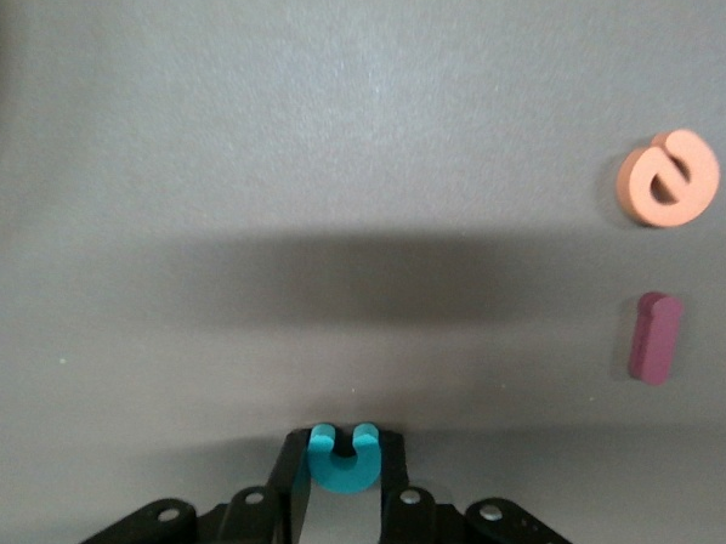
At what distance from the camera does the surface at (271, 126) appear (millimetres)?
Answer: about 139 millimetres
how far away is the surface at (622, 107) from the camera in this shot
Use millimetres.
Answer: about 136 millimetres
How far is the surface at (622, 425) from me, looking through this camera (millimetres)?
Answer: about 153 millimetres
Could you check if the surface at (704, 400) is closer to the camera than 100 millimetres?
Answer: no
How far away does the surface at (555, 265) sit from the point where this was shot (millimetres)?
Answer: about 144 millimetres
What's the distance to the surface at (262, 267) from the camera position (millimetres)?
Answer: about 147 millimetres
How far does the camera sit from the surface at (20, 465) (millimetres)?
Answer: about 161 millimetres
